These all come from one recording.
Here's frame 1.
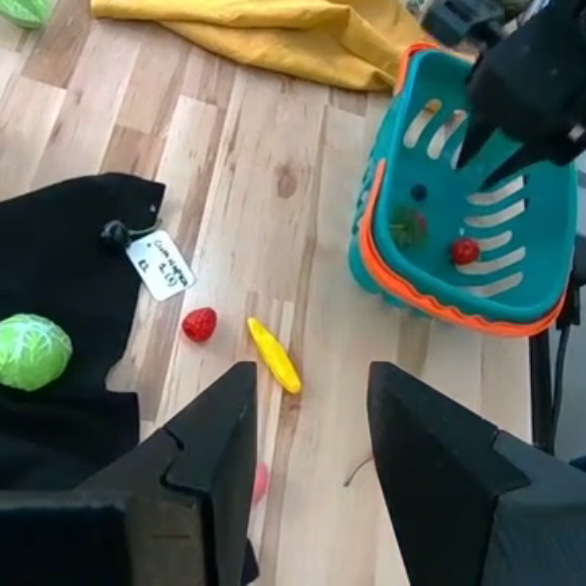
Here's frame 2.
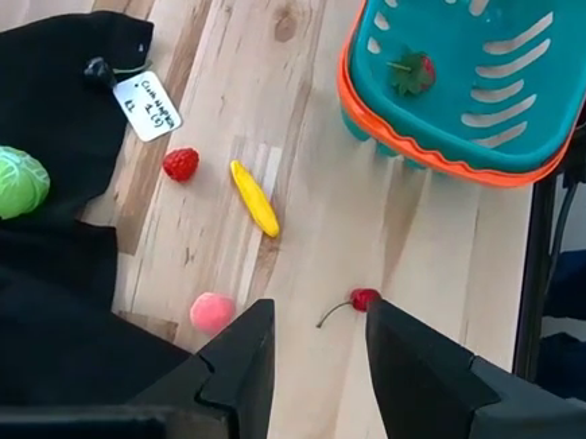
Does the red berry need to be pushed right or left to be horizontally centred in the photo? Right.
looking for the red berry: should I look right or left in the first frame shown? Right.
